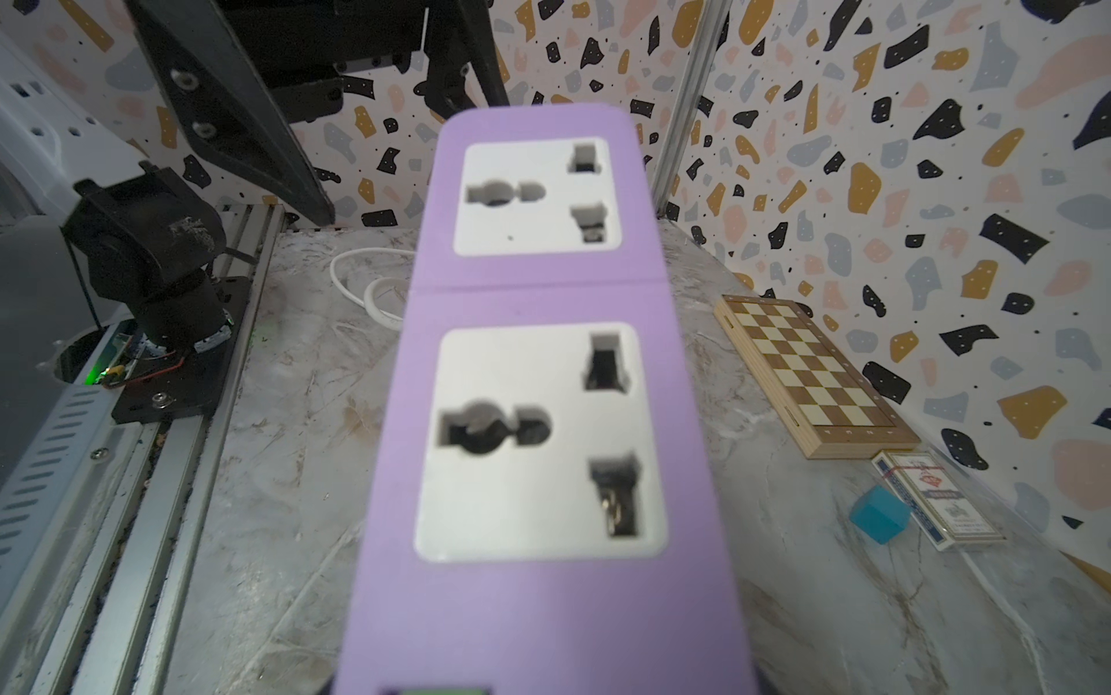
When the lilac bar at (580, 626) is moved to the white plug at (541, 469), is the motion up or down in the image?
Up.

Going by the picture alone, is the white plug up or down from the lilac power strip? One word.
Up.

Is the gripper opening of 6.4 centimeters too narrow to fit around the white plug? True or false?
False.

